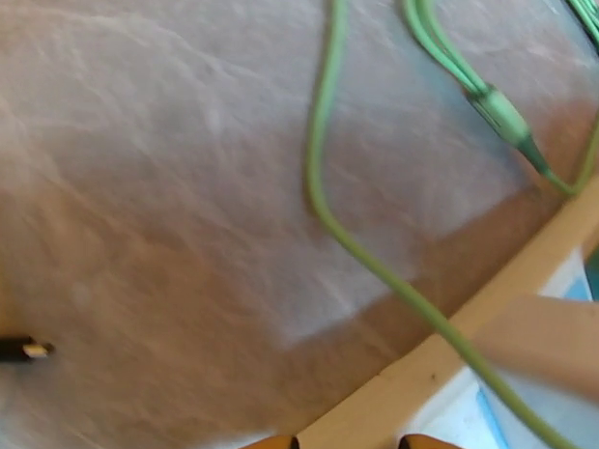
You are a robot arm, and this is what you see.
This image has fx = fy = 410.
**Question:** In the camera view, which side of the white charger near (579, 357), right or left, faces away from the gripper?
**Answer:** right

**Question:** Which direction, left or right, is a sideways-moving arm going if it passes over the black USB connector near (10, 350) before the white charger near (579, 357)?
**Answer:** right

**Question:** After exchanging the two side halves of this picture, would the left half contain the black USB connector near (10, 350)?
**Answer:** no

